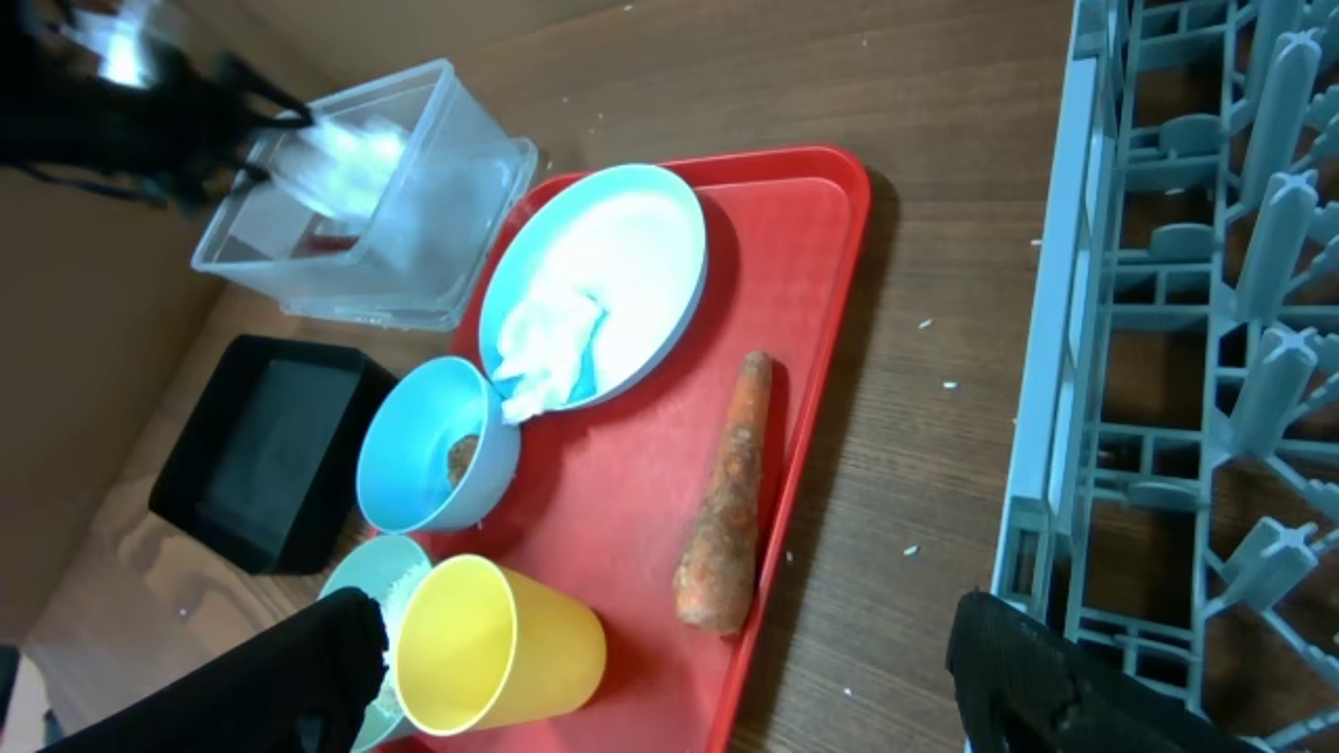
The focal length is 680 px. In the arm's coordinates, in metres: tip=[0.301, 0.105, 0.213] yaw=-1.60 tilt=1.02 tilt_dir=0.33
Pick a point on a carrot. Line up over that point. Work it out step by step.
Carrot: at (718, 565)
Going straight down, the gripper lands at: (946, 699)
Error right in the picture: about -0.083 m
Error up in the picture: about 0.056 m
Picture right, in the arm's axes = (cos(yaw), sin(yaw)) = (cos(-1.60), sin(-1.60)) = (-0.029, -1.000)
Picture up, in the arm's axes = (-sin(yaw), cos(yaw)) = (1.000, -0.029)
Move = error right * picture right + error up * picture up = -0.083 * (-0.029, -1.000) + 0.056 * (1.000, -0.029) = (0.058, 0.081) m
New position = tip + move = (0.301, 0.105) + (0.058, 0.081) = (0.359, 0.186) m
Distance to move = sqrt(0.058^2 + 0.081^2) = 0.100 m
Lined up to begin with (within 0.02 m)? 0.100 >= 0.02, so no
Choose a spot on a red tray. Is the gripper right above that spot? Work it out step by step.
Red tray: at (588, 523)
Going straight down, the gripper lands at: (946, 699)
Error right in the picture: about -0.180 m
Error up in the picture: about 0.096 m
Picture right, in the arm's axes = (cos(yaw), sin(yaw)) = (cos(-1.60), sin(-1.60)) = (-0.029, -1.000)
Picture up, in the arm's axes = (-sin(yaw), cos(yaw)) = (1.000, -0.029)
Move = error right * picture right + error up * picture up = -0.180 * (-0.029, -1.000) + 0.096 * (1.000, -0.029) = (0.101, 0.177) m
New position = tip + move = (0.301, 0.105) + (0.101, 0.177) = (0.402, 0.282) m
Distance to move = sqrt(0.101^2 + 0.177^2) = 0.204 m
Lined up (within 0.02 m)? 0.204 >= 0.02, so no
